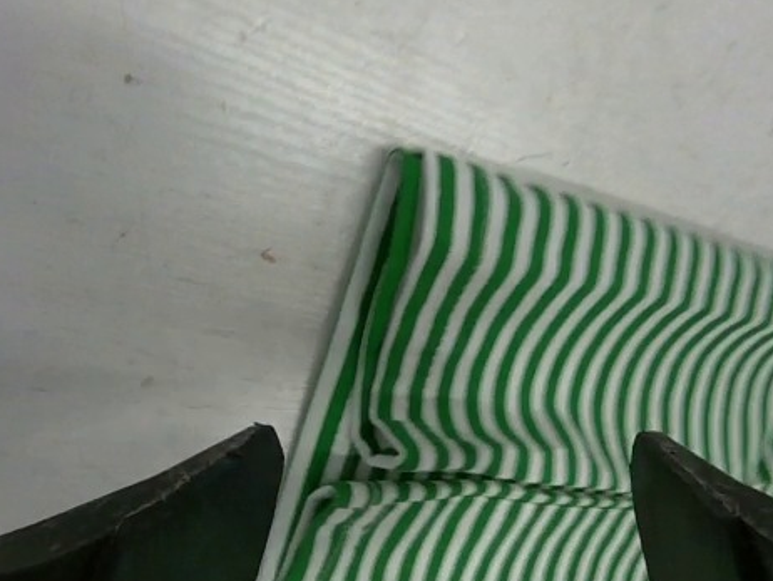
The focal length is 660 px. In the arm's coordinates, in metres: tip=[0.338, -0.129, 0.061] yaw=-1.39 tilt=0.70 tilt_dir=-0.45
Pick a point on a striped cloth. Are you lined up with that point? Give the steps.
Striped cloth: pixel (457, 570)
Going straight down, the gripper lands at: (387, 382)
Offset right in the picture ~ 0.023 m
Offset up in the picture ~ -0.073 m
Picture right, in the arm's axes = (cos(yaw), sin(yaw)) = (cos(-1.39), sin(-1.39)) = (0.180, -0.984)
Picture up, in the arm's axes = (-sin(yaw), cos(yaw)) = (0.984, 0.180)
Move = offset right * picture right + offset up * picture up = 0.023 * (0.180, -0.984) + (-0.073) * (0.984, 0.180) = (-0.068, -0.036) m
Goal = tip + move = (0.338, -0.129) + (-0.068, -0.036) = (0.270, -0.165) m
Distance to move = sqrt((-0.068)**2 + (-0.036)**2) = 0.077 m
Lined up (within 0.02 m)? 0.077 >= 0.02, so no
